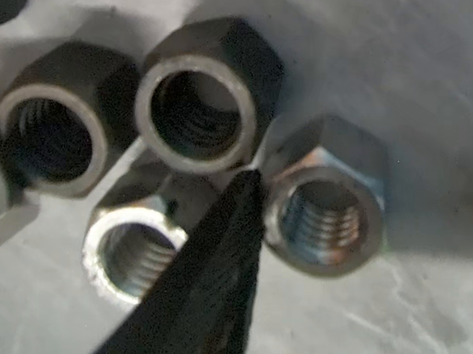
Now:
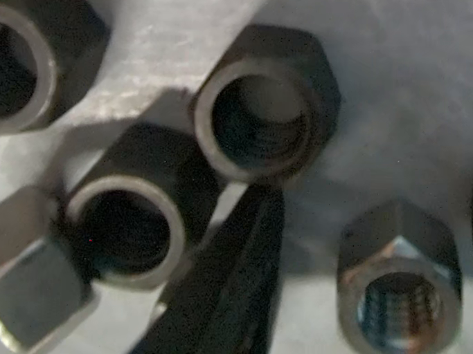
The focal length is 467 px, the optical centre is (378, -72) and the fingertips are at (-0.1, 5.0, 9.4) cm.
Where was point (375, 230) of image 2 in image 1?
[301, 143]
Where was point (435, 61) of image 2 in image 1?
out of view
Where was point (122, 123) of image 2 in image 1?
[55, 42]
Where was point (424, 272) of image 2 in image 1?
[344, 181]
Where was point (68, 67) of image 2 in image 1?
out of view
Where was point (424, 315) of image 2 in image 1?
[351, 231]
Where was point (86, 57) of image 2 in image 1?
out of view
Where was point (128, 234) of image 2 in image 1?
[56, 142]
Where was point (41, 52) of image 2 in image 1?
out of view
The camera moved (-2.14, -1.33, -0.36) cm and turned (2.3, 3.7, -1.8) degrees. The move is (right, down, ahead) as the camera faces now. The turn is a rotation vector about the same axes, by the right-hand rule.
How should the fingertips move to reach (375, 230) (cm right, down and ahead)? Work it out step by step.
Same point in image 1: (301, 143)
Lens distortion: small
With the camera's turn undone = (301, 143) rotated by (-2.3, -3.7, 1.8) degrees = (261, 166)
Shift in x = 261 − 375 = -114 px
Pixels from centre = 261 − 378 = -117 px
Depth = (focal length × move right − pixels from centre × move ahead) / shift = (467 × (-2.14) − (-117) × (-0.36)) / (-114) = (-999.38 − 42.12) / (-114) = -1041.5 / (-114) = 9.1 cm
Right of the camera ≈ -0.1 cm
Down from the camera ≈ 5.5 cm
From the fingertips = (right, down, depth) − fingertips = (-0.1, 5.5, 9.1) − (-0.1, 5.0, 9.4) = (0.0, 0.5, -0.3) cm
Between the fingers? yes
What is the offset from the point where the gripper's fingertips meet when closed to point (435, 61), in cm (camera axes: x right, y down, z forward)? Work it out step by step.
Same point in image 1: out of view, so can't triangulate
Estimated depth ≈ 9.3 cm
Right of the camera ≈ 1.1 cm
Down from the camera ≈ 2.5 cm
From the fingertips = (right, down, depth) − fingertips = (1.1, 2.5, 9.3) − (-0.1, 5.0, 9.4) = (1.2, -2.5, -0.1) cm
Between the fingers? no
